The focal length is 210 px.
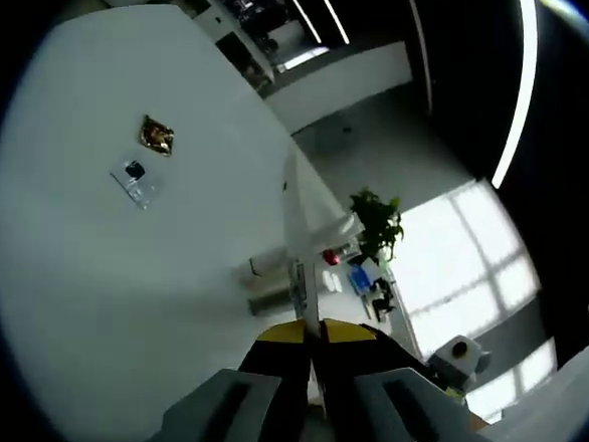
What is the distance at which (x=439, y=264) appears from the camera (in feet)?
6.353

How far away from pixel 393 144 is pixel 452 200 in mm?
1172

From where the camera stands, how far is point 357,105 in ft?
10.524

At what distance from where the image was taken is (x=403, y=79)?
223.7 centimetres

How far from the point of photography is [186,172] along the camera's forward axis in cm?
28.6

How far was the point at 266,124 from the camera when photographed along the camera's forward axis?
81.7 cm

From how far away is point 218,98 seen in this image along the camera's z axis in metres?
0.492

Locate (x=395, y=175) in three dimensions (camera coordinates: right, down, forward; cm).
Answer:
(132.1, -61.5, 253.6)

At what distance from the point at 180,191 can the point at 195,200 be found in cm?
2.8

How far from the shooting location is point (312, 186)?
1.069 meters

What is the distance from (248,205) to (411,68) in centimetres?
320.4

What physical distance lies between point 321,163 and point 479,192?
2.326m

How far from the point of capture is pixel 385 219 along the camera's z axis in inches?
40.02

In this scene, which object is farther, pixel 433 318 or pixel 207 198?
pixel 433 318

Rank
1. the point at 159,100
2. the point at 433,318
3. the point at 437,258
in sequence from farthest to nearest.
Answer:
the point at 437,258
the point at 433,318
the point at 159,100

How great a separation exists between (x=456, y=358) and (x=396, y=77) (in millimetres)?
3221

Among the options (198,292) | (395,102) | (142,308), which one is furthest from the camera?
(395,102)

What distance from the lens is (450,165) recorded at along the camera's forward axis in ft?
7.308

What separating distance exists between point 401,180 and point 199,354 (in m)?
2.825

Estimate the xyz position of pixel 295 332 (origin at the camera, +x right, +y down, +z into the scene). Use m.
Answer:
(0.000, 0.053, 0.092)

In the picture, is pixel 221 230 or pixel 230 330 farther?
pixel 221 230

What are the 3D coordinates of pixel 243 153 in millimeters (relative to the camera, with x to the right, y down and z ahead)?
(-127, -168, 500)

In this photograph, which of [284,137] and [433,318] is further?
[433,318]
